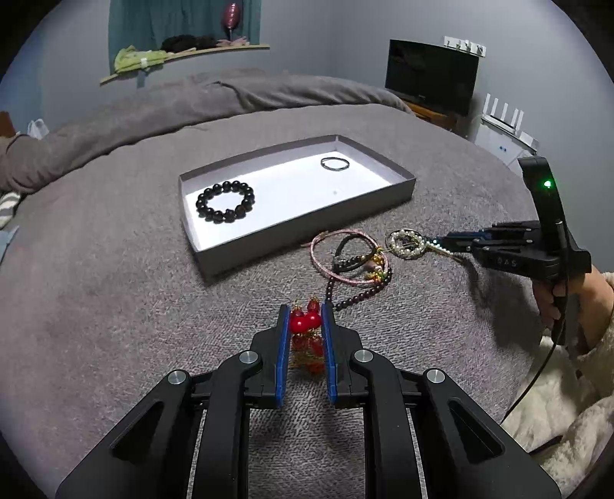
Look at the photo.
Point x=217, y=352: less than 90 millimeters from camera?
Answer:
No
Point x=220, y=136: less than 350 millimeters from camera?
Answer:
No
Point x=427, y=361: less than 300 millimeters from camera?
Answer:
Yes
Point x=315, y=408: less than 53 millimeters from camera?
Answer:
No
Point x=467, y=334: less than 80 millimeters from camera?
Answer:
No
Point x=362, y=262: less than 400 millimeters from camera?
Answer:
Yes
what's the real distance point x=362, y=262 to point x=315, y=408
Reply in plain English.
Answer:
Close to 137 millimeters.
Length of the straight line joining point x=217, y=352 and point x=133, y=150? Reply in plain English.
Answer:
They're about 626 millimeters apart.
